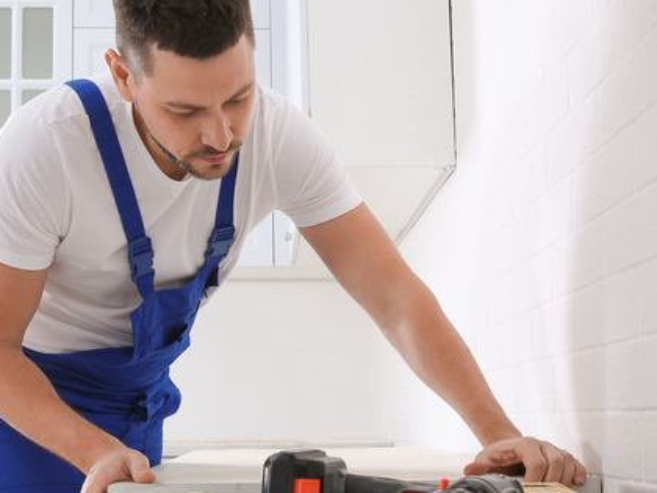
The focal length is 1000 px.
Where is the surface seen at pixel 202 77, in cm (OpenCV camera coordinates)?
(-17, -23, 139)

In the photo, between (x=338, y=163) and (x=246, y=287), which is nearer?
(x=338, y=163)

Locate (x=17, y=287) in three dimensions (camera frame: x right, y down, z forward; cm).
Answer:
(-46, 6, 152)

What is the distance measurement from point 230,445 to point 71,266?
181cm

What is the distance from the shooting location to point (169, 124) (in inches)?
57.5

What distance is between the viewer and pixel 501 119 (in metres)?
1.93

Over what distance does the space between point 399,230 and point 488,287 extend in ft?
3.68

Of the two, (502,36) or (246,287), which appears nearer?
(502,36)

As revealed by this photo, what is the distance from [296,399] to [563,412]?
8.10ft

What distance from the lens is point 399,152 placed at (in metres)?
2.35

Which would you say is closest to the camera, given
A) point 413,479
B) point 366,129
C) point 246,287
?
point 413,479

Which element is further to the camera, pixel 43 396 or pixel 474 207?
pixel 474 207

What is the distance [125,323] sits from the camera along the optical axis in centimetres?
176

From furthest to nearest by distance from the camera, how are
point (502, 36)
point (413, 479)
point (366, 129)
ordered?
point (366, 129) → point (502, 36) → point (413, 479)

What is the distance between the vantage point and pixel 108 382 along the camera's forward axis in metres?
1.81

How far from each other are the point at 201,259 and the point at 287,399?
2.37 meters

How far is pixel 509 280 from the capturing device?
1.95 metres

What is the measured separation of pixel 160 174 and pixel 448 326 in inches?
19.8

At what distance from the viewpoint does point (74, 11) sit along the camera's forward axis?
3.75 m

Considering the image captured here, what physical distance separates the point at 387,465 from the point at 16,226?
674 mm

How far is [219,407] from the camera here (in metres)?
3.98

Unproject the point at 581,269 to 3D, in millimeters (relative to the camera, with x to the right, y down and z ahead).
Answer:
(381, 36, 1488)

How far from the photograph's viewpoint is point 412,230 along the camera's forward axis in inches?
124
